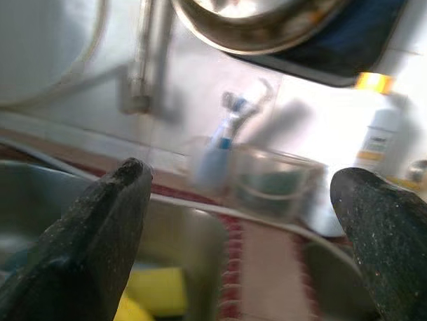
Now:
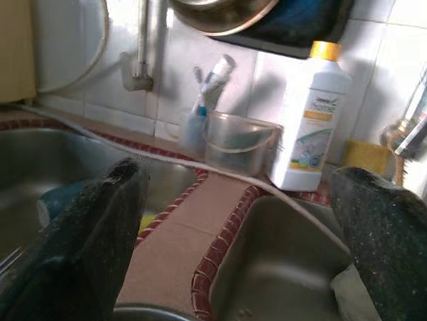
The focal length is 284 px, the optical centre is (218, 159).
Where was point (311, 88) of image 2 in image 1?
[370, 127]
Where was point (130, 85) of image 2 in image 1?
[129, 108]
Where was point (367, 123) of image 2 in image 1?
[396, 158]
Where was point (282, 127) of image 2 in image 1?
[324, 166]
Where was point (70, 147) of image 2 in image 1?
[37, 185]
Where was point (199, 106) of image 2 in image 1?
[222, 137]
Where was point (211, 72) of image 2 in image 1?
[241, 99]
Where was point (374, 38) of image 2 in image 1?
[409, 70]
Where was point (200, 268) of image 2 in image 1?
out of view
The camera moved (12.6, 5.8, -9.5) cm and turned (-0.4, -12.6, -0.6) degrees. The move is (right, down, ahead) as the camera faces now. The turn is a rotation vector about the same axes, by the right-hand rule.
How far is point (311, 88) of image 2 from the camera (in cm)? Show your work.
Same point in image 1: (370, 127)
Lens distortion: small
With the camera's turn undone = (370, 127) rotated by (0.4, 12.6, 0.6) degrees = (463, 122)
Disparity in x = 463 - 311 = 152 px
Pixels from centre = 463 - 218 = 245 px
Depth = (focal length * move right - pixels from centre * move ahead) / disparity = (284 * 12.6 - 245 * (-9.5)) / 152 = (3578.4 - (-2327.5)) / 152 = 5905.9 / 152 = 38.9 cm
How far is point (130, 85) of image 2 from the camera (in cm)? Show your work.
Same point in image 1: (129, 108)
Lens distortion: small
With the camera's turn undone = (129, 108) rotated by (0.4, 12.6, 0.6) degrees = (195, 108)
Disparity in x = 195 - 130 = 65 px
Pixels from centre = 195 - 218 = -23 px
Depth = (focal length * move right - pixels from centre * move ahead) / disparity = (284 * 12.6 - (-23) * (-9.5)) / 65 = (3578.4 - 218.5) / 65 = 3359.9 / 65 = 51.7 cm
